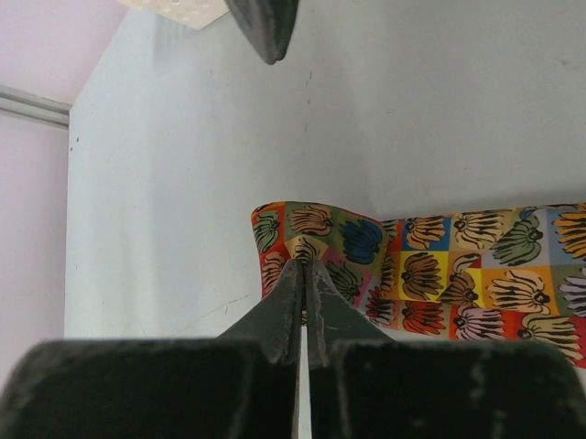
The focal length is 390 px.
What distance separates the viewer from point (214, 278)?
0.281 meters

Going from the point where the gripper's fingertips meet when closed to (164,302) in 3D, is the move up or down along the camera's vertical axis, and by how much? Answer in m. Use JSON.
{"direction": "down", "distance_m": 0.051}

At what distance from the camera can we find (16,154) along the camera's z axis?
60.2 cm

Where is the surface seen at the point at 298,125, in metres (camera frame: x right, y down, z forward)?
(0.003, -0.056, 0.235)

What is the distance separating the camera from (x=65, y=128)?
0.662 metres

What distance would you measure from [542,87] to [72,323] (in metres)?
0.544

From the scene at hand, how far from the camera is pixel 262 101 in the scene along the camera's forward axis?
0.867 ft

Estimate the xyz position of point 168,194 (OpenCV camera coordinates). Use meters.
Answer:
(-0.108, -0.022, 0.350)

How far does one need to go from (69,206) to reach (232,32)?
408 mm

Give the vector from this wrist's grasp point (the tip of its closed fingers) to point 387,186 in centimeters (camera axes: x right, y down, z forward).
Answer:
(4.0, -3.4, 3.4)

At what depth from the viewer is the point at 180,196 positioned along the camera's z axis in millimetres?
332

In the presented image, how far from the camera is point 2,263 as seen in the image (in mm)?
539

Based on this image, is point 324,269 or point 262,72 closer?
point 324,269

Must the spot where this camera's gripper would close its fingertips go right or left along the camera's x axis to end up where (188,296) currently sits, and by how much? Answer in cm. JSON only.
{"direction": "left", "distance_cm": 8.5}

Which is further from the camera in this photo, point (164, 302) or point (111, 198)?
point (111, 198)

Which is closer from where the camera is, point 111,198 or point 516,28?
point 516,28

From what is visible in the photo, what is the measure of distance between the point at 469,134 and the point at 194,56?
268mm

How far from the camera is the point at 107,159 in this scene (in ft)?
1.572

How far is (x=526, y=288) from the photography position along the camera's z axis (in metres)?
0.125

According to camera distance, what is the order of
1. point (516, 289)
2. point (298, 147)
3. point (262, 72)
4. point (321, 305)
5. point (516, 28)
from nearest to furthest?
point (321, 305) → point (516, 289) → point (516, 28) → point (298, 147) → point (262, 72)

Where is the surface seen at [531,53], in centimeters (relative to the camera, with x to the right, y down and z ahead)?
(8.9, -6.2, 14.2)

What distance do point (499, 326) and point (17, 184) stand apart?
0.659m

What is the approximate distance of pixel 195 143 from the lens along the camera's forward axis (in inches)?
12.81

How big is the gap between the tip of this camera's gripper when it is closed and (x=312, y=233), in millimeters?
14

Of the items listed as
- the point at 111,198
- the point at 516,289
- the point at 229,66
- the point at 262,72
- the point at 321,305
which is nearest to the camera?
the point at 321,305

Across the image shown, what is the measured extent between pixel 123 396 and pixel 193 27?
357mm

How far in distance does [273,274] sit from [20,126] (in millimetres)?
641
